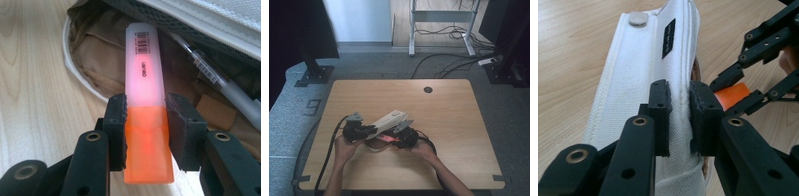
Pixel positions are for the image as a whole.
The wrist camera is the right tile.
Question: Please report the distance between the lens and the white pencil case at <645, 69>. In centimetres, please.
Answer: 20.0

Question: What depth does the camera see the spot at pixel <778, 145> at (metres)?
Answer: 0.215

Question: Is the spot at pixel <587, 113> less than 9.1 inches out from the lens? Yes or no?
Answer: yes

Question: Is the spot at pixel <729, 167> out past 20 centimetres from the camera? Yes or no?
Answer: no

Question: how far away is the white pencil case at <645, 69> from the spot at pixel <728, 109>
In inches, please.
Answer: 3.9

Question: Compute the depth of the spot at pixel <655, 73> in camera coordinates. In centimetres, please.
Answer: 17.2

